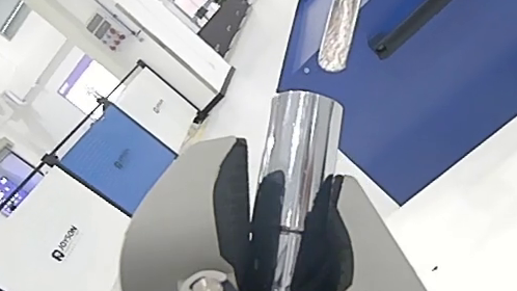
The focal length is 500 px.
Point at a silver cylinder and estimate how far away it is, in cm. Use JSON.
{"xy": [303, 122], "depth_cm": 12.6}
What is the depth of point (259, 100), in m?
4.991
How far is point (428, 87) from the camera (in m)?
0.651
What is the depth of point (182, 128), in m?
6.538
